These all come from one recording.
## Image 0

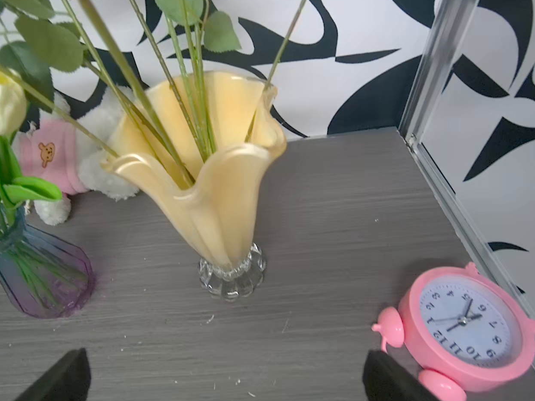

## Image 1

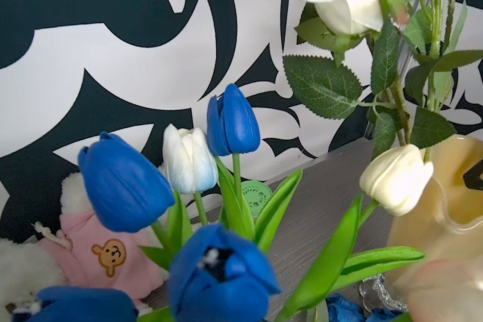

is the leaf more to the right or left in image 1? Right.
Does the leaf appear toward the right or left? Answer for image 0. Left.
